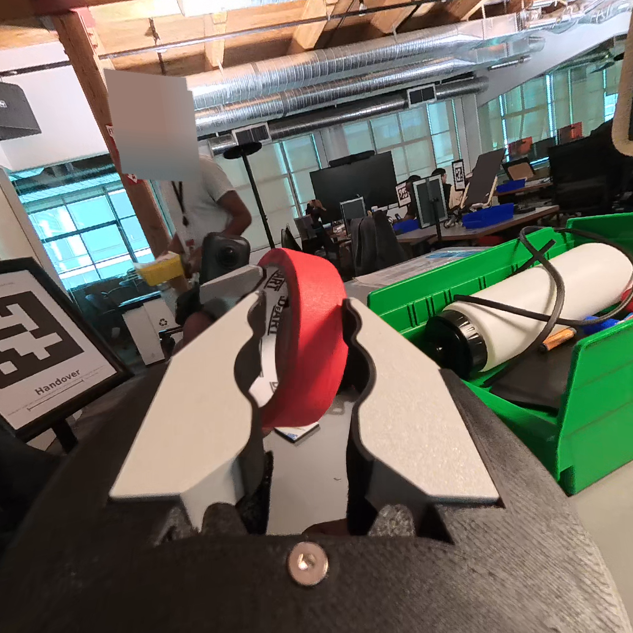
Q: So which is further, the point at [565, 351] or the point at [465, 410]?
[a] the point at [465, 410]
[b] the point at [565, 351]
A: [b]
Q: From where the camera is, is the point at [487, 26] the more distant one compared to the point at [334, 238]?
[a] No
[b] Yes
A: [b]
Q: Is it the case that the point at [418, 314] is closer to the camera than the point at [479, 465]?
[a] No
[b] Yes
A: [a]
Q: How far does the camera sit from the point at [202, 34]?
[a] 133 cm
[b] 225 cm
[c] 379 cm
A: [c]
